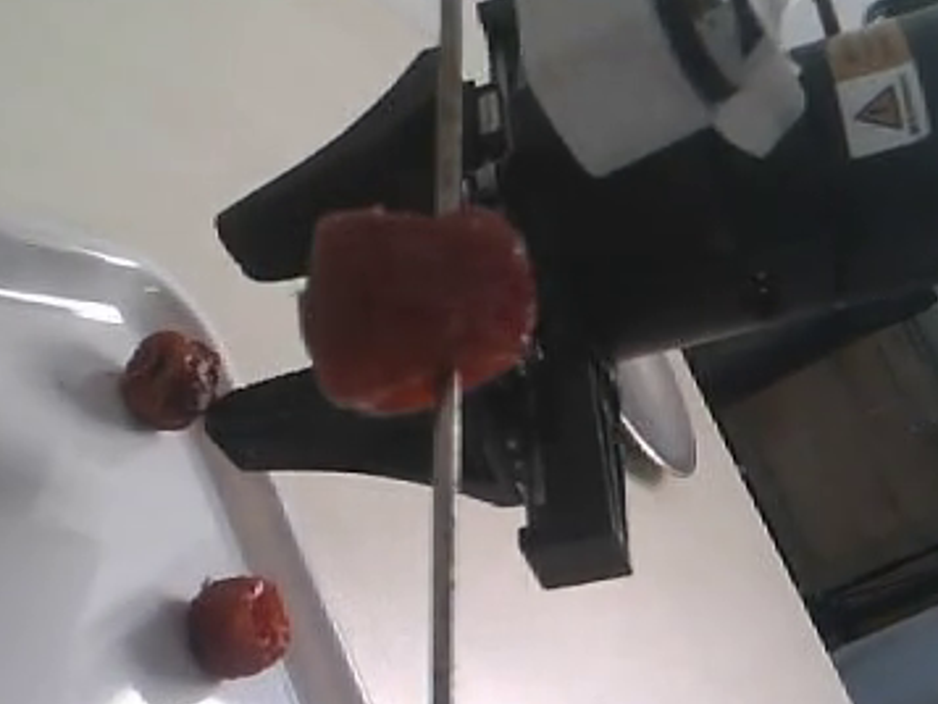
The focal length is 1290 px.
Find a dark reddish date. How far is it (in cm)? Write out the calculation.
Location: (416, 300)
Opposite edges: (303, 311), (534, 311)
Apparent size = 534 − 303 = 231 px
Physical size ≈ 2.1 cm
Distance = focal length × physical size ÷ apparent size = 1290 × 2.1 ÷ 231 = 11.7 cm
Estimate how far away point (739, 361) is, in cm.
251.0
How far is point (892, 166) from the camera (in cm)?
23.5
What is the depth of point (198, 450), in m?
0.348
